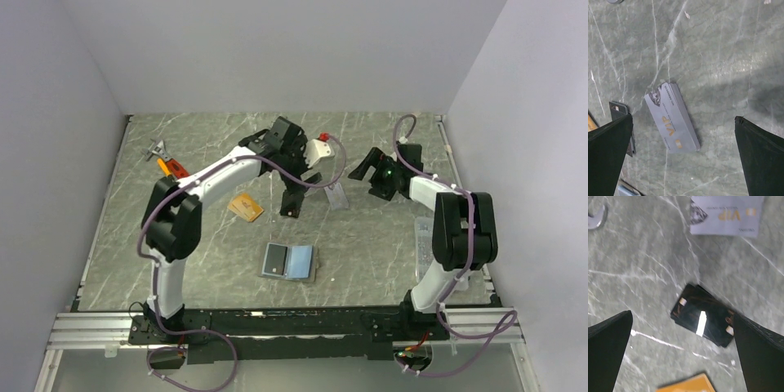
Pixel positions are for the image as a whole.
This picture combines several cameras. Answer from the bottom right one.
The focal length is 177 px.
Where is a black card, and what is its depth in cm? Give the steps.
Location: (703, 315)
Edge pixels: (697, 333), (716, 299)
Size in pixels = √((716 − 697)² + (333 − 299)²) = 39 px
Real size ≈ 5.8 cm
Depth = focal length × real size / size in pixels = 177 × 5.8 / 39 = 26.3 cm
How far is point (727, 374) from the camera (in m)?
0.268
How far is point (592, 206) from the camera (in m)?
0.258
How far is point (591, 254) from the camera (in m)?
0.271
